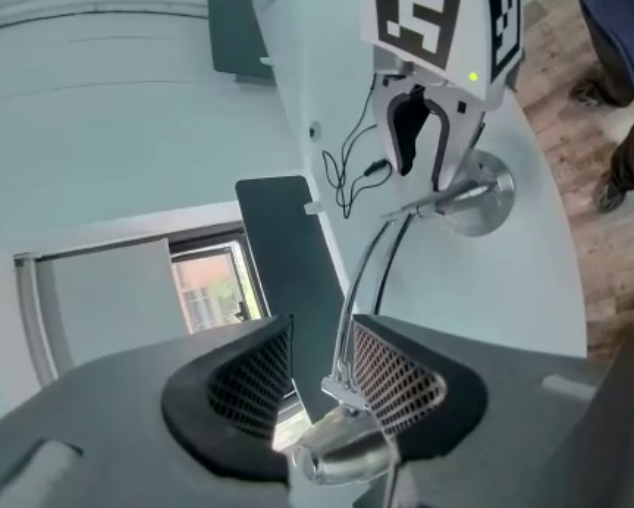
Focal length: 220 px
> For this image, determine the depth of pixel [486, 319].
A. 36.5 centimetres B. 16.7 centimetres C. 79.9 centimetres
A
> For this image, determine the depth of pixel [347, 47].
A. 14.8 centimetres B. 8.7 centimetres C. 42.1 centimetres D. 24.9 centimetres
C
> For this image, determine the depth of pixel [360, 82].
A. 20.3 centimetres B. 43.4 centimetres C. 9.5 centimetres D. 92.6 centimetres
B
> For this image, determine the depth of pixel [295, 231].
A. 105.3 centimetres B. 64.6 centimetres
B
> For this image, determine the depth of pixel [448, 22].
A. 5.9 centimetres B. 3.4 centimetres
A
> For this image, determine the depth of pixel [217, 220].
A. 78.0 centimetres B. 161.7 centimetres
A
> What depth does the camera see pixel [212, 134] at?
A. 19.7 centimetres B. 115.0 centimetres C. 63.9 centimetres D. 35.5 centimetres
C
